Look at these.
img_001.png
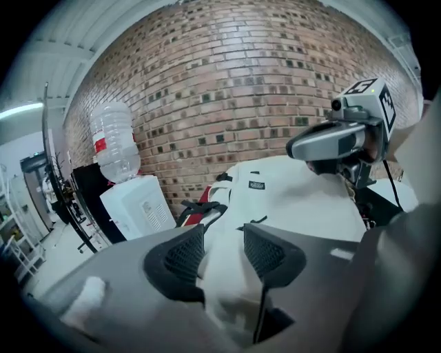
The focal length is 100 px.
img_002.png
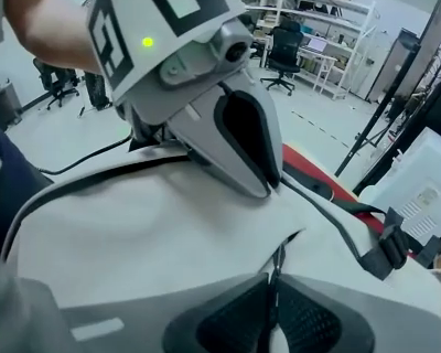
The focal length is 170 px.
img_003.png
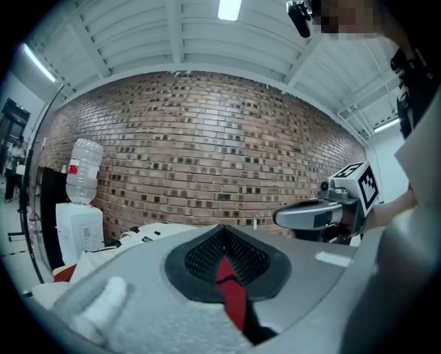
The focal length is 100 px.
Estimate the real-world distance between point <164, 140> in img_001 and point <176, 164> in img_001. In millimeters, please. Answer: 182
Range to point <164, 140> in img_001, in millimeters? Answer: 629
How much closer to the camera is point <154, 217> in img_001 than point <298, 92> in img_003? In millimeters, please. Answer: 619
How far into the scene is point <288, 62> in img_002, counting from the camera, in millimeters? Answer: 2494
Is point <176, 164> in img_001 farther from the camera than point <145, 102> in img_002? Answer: Yes
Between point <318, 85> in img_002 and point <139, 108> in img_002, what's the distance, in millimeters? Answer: 3772
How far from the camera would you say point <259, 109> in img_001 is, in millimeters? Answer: 499
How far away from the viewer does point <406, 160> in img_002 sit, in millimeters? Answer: 327
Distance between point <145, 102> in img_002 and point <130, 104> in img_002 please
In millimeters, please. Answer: 11
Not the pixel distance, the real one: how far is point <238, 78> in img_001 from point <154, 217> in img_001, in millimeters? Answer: 940
